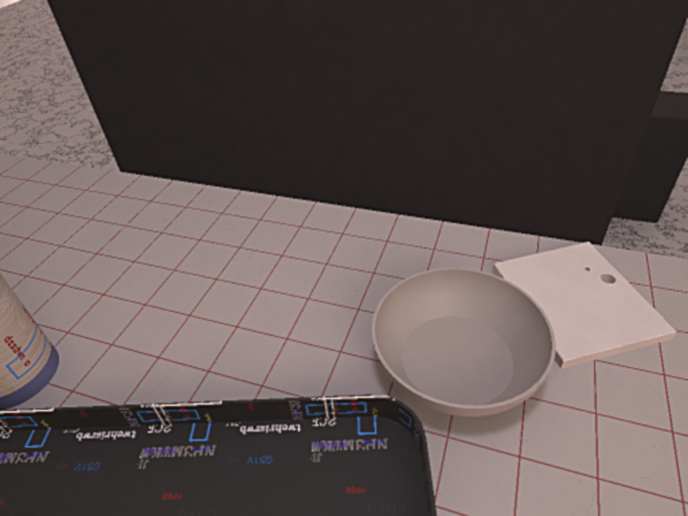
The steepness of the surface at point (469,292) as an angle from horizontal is 59°.
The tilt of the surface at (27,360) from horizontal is 90°.
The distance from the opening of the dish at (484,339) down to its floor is 3.4 cm.
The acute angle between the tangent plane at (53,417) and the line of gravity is 2°.
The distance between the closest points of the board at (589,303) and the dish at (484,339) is 1.5 cm.
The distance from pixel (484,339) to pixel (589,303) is 9.2 cm.
